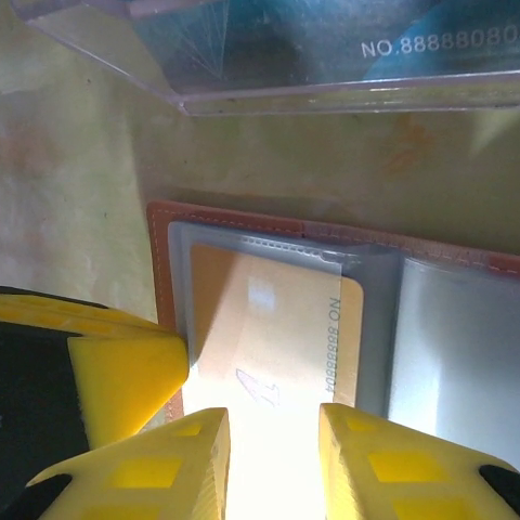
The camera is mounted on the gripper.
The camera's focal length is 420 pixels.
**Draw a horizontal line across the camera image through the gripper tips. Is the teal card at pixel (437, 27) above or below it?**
In the camera image, the teal card at pixel (437, 27) is above the gripper tips.

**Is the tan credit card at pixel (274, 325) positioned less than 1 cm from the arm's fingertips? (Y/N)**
N.

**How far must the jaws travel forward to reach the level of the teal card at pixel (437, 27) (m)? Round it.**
0.01 m along the approach axis.

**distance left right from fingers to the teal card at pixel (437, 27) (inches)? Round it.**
1 in to the right, roughly.

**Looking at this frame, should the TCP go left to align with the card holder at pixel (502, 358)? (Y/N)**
N.

